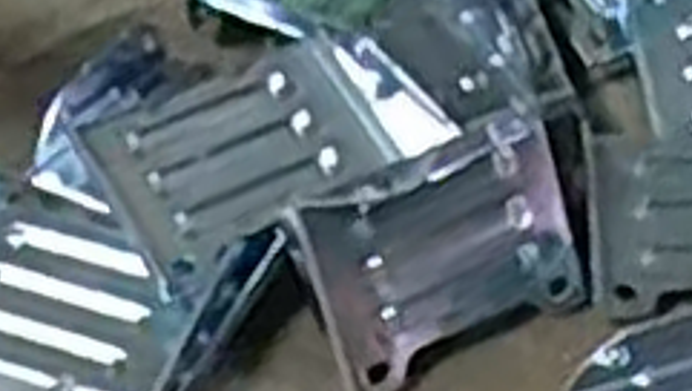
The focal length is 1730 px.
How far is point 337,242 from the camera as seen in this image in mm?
343

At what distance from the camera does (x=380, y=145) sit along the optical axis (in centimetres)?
36.2

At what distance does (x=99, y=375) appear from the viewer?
1.112ft

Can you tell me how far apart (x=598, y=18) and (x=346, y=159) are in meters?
0.088

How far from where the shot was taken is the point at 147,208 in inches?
13.82

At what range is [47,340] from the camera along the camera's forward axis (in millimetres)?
345

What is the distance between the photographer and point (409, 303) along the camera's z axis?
13.98 inches

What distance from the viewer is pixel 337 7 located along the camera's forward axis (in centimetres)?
41.9

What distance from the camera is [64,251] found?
1.175 feet

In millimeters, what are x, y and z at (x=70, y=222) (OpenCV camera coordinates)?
(-58, 6, 362)

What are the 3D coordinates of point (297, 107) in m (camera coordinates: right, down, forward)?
(-0.010, -0.019, 0.370)

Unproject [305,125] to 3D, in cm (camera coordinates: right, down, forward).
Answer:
(-0.9, -1.5, 36.8)

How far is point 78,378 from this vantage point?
33.9 centimetres
